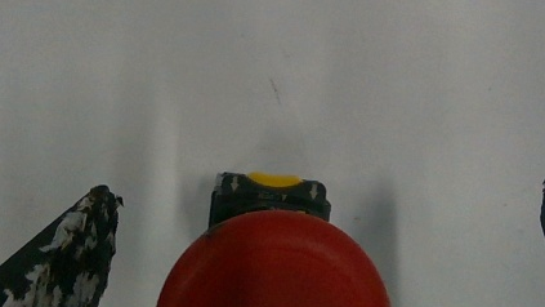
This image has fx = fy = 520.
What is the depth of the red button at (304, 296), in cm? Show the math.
True size: about 3.9 cm
Opposite edges: (160, 296), (387, 296)
Apparent size = 387 - 160 = 227 px
Distance from the camera = focal length * true size / apparent size = 520 * 3.9 / 227 = 8.9 cm
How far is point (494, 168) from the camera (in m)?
0.155
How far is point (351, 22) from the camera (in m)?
0.158
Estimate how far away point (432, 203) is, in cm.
15.3
